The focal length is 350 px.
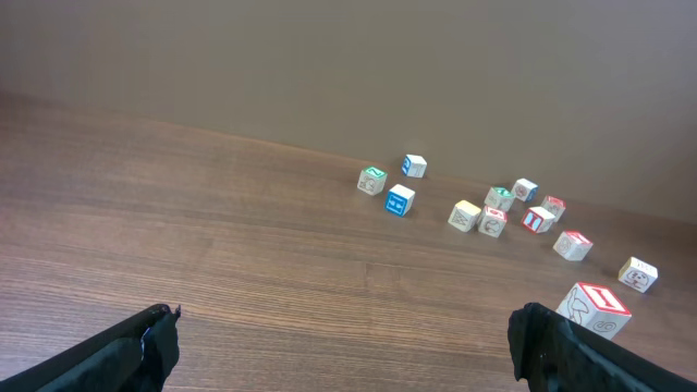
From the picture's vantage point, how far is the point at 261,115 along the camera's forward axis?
0.597 meters

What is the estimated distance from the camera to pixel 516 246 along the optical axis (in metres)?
0.500

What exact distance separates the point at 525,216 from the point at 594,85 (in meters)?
0.263

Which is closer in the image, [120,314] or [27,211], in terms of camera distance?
[120,314]

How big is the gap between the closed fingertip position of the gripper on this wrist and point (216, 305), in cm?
23.9

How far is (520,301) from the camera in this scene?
0.397m

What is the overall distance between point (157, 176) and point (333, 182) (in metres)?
0.239

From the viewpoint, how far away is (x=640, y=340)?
1.266ft

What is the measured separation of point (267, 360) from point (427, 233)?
279 mm

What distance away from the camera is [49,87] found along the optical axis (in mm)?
555

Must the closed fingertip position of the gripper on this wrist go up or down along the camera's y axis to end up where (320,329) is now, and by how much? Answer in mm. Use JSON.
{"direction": "down", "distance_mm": 79}

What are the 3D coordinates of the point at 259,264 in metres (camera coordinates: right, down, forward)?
(-0.090, 0.067, 0.353)

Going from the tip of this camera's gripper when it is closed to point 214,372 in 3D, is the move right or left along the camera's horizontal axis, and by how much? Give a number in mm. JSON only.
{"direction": "left", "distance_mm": 95}

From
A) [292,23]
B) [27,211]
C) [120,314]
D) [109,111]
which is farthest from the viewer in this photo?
[109,111]

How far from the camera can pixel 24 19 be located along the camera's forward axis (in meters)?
0.507

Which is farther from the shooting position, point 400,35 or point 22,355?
point 400,35

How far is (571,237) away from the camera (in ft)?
1.644

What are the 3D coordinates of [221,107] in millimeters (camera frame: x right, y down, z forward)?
(-212, -150, 586)

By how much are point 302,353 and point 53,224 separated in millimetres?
268

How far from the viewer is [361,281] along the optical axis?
0.366 m

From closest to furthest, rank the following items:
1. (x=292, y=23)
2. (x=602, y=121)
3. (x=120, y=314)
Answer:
(x=120, y=314)
(x=292, y=23)
(x=602, y=121)

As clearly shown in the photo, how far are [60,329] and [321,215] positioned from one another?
278 millimetres

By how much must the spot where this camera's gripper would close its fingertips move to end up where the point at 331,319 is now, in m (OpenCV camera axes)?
(-0.015, 0.075, 0.219)

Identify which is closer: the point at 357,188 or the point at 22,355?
the point at 22,355

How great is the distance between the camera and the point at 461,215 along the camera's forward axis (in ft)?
1.636

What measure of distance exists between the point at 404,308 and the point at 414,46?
407mm

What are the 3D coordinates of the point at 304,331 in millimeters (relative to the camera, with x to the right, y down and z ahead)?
(-38, 113, 297)
